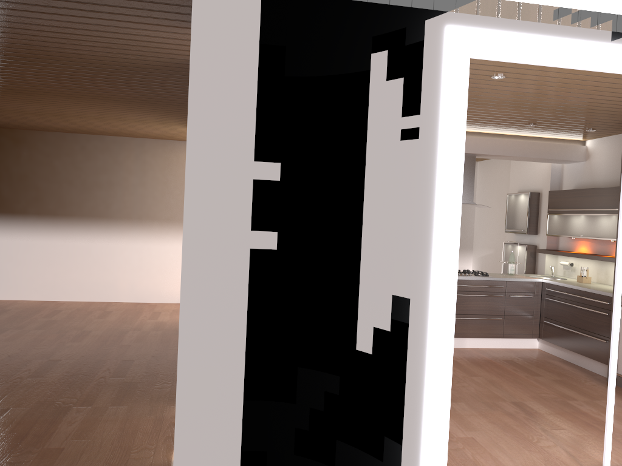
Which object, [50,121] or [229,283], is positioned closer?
[229,283]

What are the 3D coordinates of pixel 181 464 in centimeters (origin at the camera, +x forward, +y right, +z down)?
(277, -66, 119)

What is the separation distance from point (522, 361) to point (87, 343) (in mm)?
4972

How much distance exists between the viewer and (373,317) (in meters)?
2.92

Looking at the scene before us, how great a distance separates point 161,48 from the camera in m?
3.84

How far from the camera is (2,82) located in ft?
17.1

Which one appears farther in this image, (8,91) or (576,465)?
(8,91)

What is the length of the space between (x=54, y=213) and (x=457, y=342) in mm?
6426

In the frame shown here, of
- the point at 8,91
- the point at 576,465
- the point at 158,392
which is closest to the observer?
the point at 576,465

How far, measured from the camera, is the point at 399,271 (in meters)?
2.93

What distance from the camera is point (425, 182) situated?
2.94 metres

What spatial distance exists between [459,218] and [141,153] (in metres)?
6.92

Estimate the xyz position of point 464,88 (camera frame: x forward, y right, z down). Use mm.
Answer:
(2986, 854, -800)

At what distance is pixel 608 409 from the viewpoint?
3240 millimetres

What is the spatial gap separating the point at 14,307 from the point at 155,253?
7.11 feet

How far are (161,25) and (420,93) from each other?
168 cm

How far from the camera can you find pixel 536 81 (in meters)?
4.22

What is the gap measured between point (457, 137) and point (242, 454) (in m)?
2.06

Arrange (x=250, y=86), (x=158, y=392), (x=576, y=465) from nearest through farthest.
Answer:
1. (x=250, y=86)
2. (x=576, y=465)
3. (x=158, y=392)

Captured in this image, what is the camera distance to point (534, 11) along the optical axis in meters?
3.01

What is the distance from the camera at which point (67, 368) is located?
513cm

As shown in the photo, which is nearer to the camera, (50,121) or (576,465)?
(576,465)

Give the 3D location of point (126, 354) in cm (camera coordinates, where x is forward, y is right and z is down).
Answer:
(570, -196, 129)
